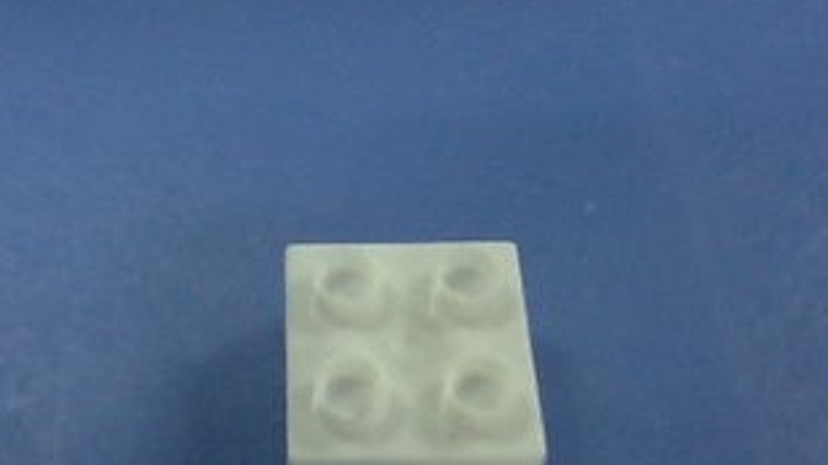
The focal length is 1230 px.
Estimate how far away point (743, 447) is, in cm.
17.4
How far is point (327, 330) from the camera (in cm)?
16.2
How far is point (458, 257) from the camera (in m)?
0.165
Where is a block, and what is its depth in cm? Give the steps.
Location: (412, 402)
Endpoints: (287, 380), (535, 380)
Span in pixels = 535 - 287 = 248 px
Actual span: about 3.2 cm
Depth = focal length * actual span / span in pixels = 1230 * 3.2 / 248 = 15.9 cm
